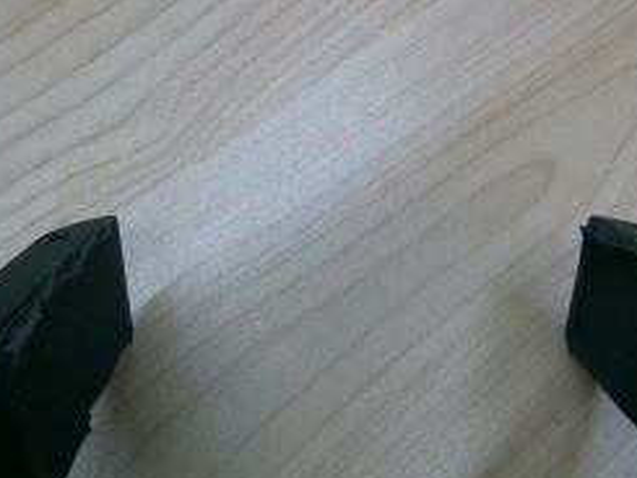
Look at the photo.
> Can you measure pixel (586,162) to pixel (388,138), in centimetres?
My estimate is 4.1cm.
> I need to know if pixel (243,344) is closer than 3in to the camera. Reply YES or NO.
NO
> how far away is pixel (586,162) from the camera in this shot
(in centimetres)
Roughly 11.8cm from the viewpoint.
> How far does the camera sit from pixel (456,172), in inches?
Maybe 4.6in.
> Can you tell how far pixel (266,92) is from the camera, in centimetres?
Looks like 12.5cm.
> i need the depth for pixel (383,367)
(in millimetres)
That's 99mm.
